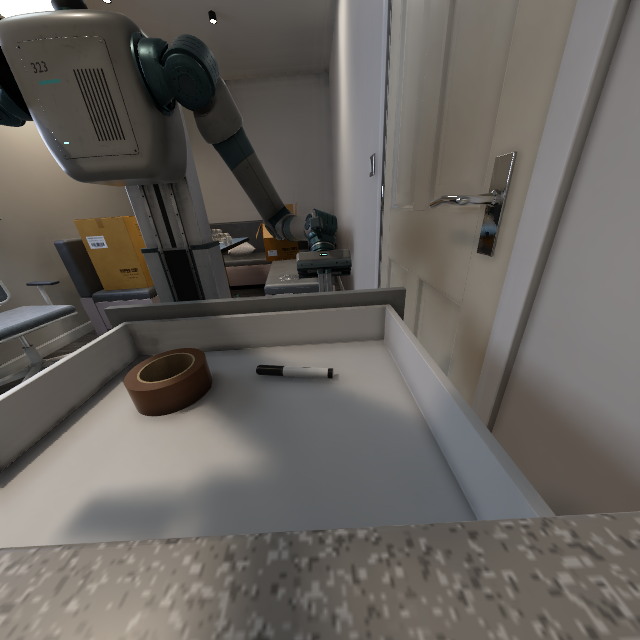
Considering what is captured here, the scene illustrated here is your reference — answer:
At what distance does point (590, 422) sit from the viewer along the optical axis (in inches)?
10.78

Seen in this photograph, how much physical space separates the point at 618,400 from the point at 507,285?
0.181 m

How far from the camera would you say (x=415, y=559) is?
0.085 meters

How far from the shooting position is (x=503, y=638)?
0.068 meters

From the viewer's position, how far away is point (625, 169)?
0.229 meters

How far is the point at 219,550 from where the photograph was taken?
0.297 feet

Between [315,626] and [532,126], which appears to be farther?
[532,126]

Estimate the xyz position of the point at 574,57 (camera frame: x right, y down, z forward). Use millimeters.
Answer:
(265, -274, 253)

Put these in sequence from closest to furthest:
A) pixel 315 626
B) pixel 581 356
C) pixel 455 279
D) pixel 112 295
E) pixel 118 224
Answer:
pixel 315 626 < pixel 581 356 < pixel 455 279 < pixel 118 224 < pixel 112 295

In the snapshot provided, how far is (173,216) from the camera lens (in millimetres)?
818

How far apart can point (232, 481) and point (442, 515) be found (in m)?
0.212

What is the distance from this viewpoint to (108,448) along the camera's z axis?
0.314 m

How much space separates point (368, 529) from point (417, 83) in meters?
0.951

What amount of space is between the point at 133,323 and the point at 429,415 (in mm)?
562

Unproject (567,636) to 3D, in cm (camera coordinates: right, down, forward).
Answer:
(6.9, 8.9, 6.8)

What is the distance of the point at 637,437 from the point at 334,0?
3334 mm

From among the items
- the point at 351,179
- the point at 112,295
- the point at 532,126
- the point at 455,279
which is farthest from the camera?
the point at 112,295

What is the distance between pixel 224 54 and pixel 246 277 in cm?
242.3

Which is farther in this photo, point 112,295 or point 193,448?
point 112,295

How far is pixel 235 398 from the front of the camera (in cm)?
38.4

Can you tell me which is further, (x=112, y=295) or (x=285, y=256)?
(x=285, y=256)

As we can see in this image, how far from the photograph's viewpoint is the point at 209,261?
876mm

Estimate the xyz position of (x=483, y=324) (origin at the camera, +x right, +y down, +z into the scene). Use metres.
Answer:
(0.302, 0.008, 0.448)
